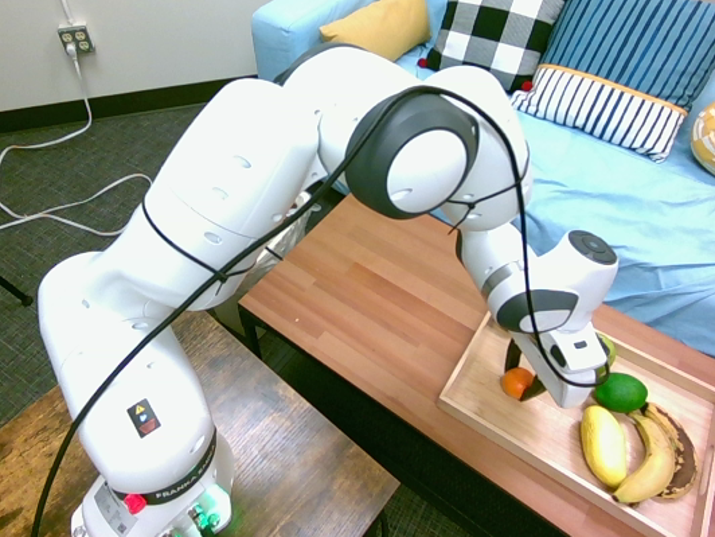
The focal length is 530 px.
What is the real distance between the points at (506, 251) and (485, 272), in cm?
4.0
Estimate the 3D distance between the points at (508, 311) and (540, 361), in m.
0.197
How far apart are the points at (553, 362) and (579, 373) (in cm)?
5.1
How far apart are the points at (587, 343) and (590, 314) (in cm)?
4.4
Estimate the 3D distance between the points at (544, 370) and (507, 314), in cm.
19.6
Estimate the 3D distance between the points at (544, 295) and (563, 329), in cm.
11.6
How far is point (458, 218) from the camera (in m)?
0.558
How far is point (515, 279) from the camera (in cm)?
69.6
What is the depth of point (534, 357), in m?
0.845
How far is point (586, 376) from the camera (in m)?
0.754
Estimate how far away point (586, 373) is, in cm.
75.5
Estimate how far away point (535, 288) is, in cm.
68.0
